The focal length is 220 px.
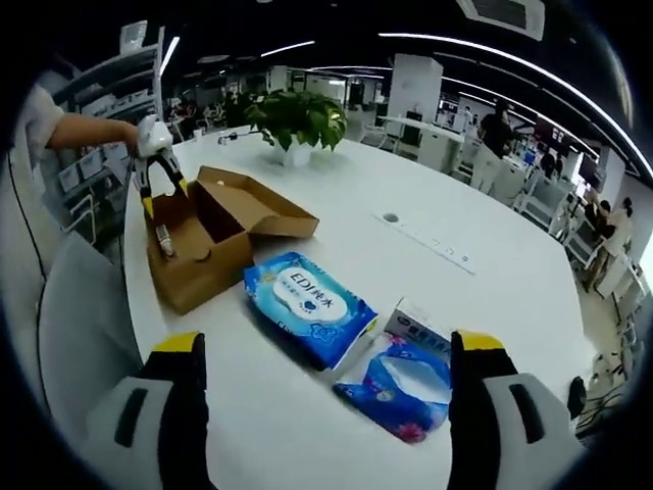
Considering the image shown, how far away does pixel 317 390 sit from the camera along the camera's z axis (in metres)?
0.217

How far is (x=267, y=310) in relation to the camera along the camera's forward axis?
254mm

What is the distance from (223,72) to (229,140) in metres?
5.740

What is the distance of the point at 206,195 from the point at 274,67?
688.2cm

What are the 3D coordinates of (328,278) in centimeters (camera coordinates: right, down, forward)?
(0.0, 5.4, 31.3)

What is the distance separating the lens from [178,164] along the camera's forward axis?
1.207 feet

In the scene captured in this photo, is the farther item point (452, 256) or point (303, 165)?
point (303, 165)

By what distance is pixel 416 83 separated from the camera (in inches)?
158.17

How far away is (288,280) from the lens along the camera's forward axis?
29.3 cm

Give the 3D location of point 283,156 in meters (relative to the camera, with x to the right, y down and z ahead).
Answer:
(-0.166, -0.315, 0.748)

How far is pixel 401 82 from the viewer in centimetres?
421.0

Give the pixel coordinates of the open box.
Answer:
[204,245]

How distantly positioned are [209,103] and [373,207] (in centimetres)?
630.7

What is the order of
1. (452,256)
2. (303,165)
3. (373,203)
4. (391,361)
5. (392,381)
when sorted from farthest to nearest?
(303,165) → (373,203) → (452,256) → (391,361) → (392,381)

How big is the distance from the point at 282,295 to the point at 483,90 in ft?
22.518

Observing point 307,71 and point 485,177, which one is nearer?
point 485,177

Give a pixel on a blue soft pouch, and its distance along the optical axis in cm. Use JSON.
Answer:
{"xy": [403, 383], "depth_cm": 17.6}

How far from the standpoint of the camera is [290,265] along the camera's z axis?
12.73 inches

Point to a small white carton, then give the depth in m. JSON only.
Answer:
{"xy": [423, 327], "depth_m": 0.229}

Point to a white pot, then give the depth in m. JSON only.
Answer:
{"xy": [297, 155], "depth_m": 0.745}

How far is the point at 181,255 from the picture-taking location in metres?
0.369
